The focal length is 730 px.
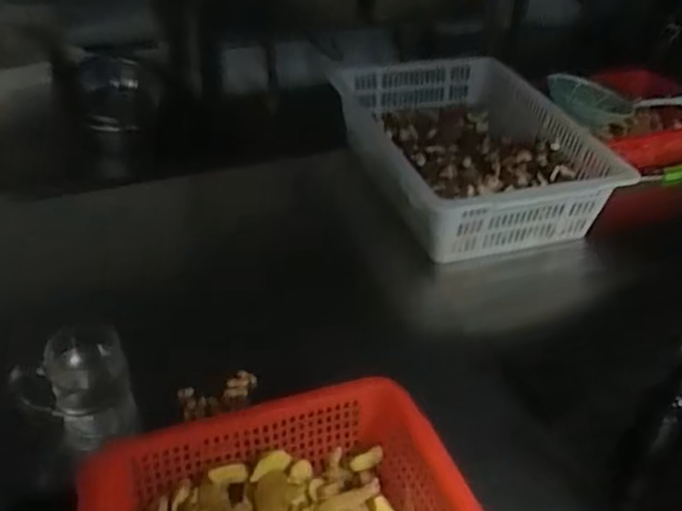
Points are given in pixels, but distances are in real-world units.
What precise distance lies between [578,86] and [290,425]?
102.3 centimetres

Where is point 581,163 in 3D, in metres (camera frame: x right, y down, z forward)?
(0.419, -0.160, 1.270)

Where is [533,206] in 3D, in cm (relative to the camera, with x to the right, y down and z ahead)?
(30.2, -7.8, 114.1)

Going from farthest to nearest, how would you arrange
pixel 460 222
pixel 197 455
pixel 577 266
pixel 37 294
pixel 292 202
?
pixel 37 294, pixel 292 202, pixel 577 266, pixel 460 222, pixel 197 455

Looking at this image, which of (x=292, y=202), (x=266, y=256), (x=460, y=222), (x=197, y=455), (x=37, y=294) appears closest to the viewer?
(x=197, y=455)

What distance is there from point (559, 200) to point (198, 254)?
101.3 centimetres

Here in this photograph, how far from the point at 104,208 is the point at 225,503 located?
1.257m

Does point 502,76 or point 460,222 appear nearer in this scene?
point 460,222

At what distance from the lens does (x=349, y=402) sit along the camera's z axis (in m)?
0.786

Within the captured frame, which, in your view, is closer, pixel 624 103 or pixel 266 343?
pixel 624 103

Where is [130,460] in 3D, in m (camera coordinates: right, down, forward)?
(-0.208, 0.202, 0.722)

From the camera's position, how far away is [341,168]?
5.037 feet

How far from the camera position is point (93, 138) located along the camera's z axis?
8.648 feet

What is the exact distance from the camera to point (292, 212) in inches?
67.63

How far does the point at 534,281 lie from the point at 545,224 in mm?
97

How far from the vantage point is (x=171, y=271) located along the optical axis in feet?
6.308

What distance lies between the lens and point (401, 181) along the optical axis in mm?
1222

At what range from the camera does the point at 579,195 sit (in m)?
1.162

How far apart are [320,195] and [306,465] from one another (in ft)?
3.080

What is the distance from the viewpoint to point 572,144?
1280 millimetres

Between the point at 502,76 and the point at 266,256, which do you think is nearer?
the point at 502,76

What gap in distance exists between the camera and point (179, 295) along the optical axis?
6.523 feet

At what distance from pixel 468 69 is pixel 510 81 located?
0.090m
